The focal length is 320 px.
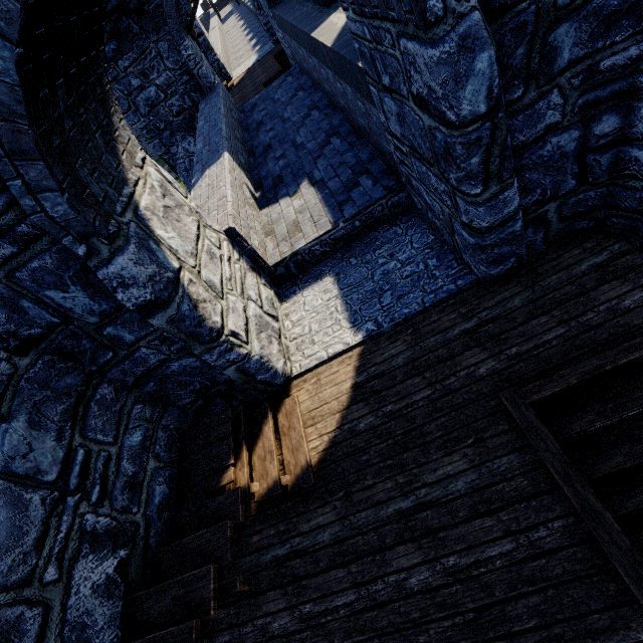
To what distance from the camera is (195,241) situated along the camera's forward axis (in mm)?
4012

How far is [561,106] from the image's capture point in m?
2.77

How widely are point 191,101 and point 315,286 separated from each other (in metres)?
10.7

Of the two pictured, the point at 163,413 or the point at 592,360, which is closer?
the point at 592,360

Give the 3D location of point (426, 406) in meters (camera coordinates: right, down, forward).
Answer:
(1.18, 0.96, 3.62)

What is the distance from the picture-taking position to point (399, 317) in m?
4.43

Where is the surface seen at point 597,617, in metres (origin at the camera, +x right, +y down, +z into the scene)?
(1.96, 2.10, 2.29)

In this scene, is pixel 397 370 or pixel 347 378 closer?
pixel 397 370

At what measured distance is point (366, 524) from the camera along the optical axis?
3289 millimetres

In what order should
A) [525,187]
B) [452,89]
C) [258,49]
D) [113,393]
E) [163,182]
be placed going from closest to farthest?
1. [452,89]
2. [525,187]
3. [113,393]
4. [163,182]
5. [258,49]

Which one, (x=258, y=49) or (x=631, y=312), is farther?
(x=258, y=49)

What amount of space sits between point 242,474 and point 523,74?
462 cm

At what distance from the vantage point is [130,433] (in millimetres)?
3766

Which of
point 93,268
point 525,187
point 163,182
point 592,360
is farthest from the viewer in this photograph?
point 163,182

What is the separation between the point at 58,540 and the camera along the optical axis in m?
2.71

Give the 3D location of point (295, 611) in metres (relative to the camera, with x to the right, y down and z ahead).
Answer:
(-0.25, 2.88, 3.19)

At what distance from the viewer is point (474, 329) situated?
3.82 m

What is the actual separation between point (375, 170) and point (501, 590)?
5803mm

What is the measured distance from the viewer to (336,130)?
7391 millimetres

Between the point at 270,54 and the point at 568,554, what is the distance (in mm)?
21612

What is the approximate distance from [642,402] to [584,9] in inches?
127

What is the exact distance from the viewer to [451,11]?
2.01 metres

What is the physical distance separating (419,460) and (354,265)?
3.17 metres
